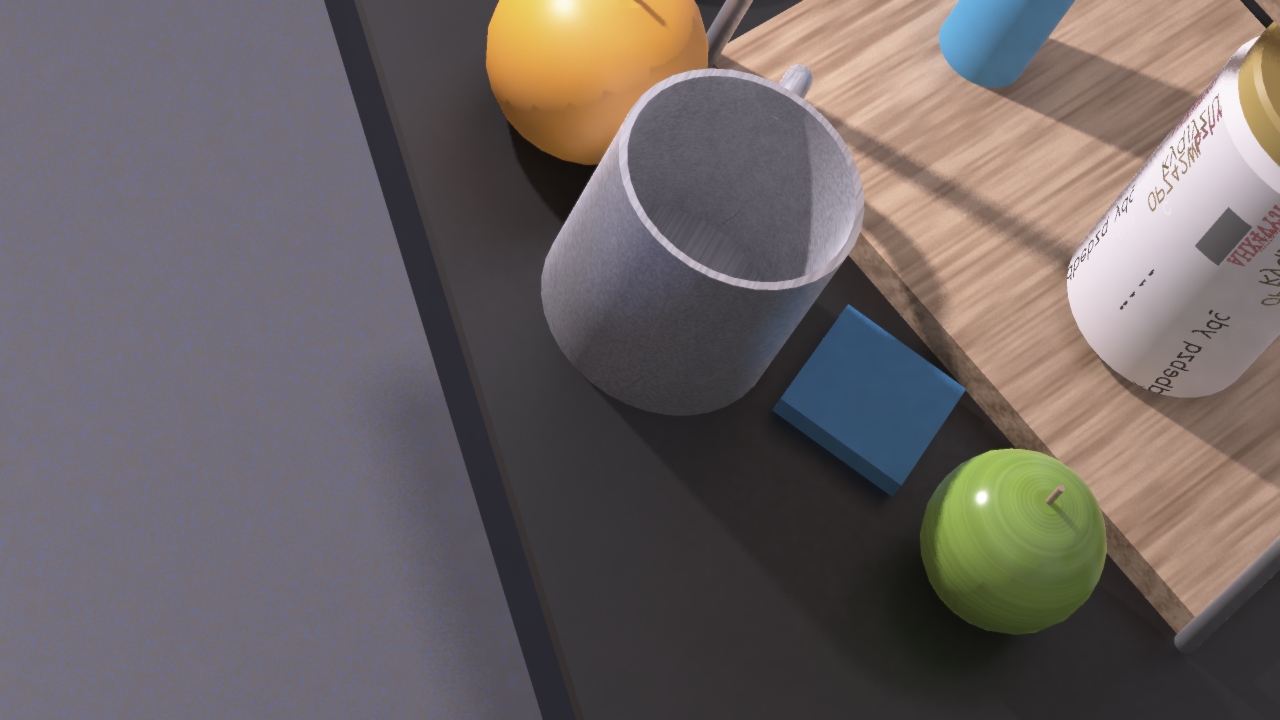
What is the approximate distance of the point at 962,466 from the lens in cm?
120.1

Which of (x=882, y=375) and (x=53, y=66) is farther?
(x=53, y=66)

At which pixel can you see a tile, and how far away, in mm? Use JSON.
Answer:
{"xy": [869, 400], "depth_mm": 1243}

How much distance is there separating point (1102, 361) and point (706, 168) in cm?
16.6

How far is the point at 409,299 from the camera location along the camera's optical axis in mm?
2174

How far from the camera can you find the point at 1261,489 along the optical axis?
4.179 feet

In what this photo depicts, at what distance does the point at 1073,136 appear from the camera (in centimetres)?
133.0

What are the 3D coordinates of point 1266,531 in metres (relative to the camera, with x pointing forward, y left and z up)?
(1.265, -0.227, -0.062)

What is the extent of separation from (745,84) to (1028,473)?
6.49 inches

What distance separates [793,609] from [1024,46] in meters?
0.248

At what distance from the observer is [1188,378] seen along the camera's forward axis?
126.3cm

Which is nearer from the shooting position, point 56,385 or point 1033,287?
point 1033,287

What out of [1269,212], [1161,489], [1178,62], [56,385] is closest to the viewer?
[1269,212]

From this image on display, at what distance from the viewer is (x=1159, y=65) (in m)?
1.364

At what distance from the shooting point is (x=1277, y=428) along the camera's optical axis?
1.291 meters

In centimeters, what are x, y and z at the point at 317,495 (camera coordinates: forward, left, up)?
(208.2, 19.3, -8.1)

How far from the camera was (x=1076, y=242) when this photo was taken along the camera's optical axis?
1304mm

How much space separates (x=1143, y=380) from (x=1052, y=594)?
4.77 inches
